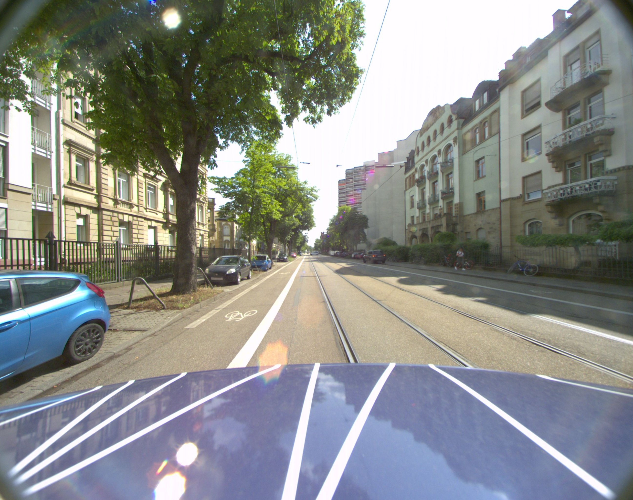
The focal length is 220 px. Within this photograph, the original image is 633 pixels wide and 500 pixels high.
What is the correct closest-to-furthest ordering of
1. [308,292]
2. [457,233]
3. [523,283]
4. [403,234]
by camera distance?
[308,292]
[523,283]
[457,233]
[403,234]

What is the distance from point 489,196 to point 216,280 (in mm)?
25073

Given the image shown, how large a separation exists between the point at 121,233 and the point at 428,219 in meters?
34.3

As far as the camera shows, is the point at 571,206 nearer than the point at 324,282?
No

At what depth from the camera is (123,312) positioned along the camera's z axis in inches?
234

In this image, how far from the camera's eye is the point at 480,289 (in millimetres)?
9311

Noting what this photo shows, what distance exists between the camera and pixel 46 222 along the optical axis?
12.5 meters

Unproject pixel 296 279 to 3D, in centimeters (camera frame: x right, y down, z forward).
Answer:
(-128, 163, 1348)

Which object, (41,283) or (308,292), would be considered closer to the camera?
(41,283)

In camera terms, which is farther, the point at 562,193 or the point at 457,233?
the point at 457,233

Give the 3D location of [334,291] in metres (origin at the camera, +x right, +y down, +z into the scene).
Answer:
(0.68, 1.61, 9.26)

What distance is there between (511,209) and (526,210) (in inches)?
43.4

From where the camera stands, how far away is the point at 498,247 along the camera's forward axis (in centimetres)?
2062

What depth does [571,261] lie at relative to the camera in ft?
47.8

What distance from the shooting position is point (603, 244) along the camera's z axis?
1120 cm

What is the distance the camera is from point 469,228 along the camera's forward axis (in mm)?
24274

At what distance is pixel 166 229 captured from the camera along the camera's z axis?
73.6 ft

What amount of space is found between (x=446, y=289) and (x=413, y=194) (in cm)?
3188

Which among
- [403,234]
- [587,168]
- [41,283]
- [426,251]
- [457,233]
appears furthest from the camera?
[403,234]

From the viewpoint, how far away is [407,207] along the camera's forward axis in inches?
1548

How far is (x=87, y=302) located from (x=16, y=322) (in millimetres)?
913

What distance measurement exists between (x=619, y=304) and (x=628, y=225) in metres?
4.71

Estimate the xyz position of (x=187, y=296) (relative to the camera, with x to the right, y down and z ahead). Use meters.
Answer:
(-4.33, 1.46, 7.38)
